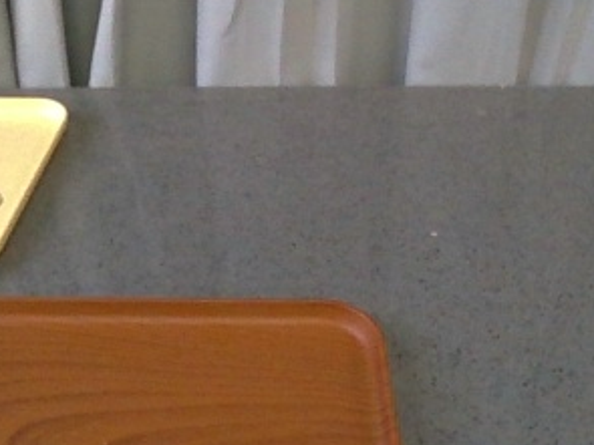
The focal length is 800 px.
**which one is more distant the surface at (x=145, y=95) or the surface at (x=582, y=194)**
Probably the surface at (x=145, y=95).

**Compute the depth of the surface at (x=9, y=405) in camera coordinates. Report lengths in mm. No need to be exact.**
The camera is 402 mm from the surface at (x=9, y=405).

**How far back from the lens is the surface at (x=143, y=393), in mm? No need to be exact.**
Roughly 412 mm.

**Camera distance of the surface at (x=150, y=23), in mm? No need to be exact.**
686 mm.

